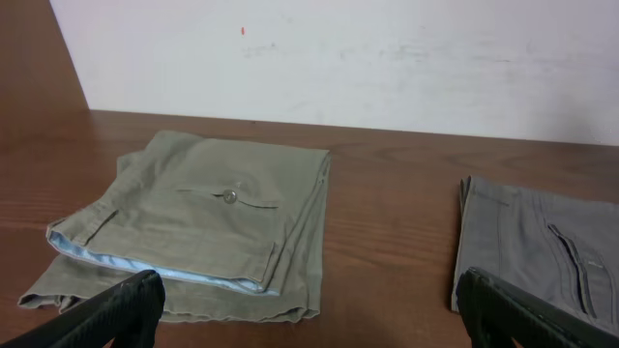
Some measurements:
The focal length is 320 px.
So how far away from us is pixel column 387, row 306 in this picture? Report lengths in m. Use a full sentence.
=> From where the picture was taken, pixel column 387, row 306 is about 0.278 m away.
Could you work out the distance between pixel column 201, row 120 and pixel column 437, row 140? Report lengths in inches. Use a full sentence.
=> Pixel column 201, row 120 and pixel column 437, row 140 are 17.7 in apart.
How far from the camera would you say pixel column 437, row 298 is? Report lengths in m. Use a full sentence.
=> The z-distance from the camera to pixel column 437, row 298 is 0.287 m.
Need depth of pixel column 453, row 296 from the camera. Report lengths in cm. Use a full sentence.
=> Measured from the camera, pixel column 453, row 296 is 28.8 cm away.
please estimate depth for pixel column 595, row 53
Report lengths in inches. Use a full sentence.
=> Along the camera's viewing axis, pixel column 595, row 53 is 19.6 in out.
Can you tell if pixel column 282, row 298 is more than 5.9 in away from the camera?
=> Yep.
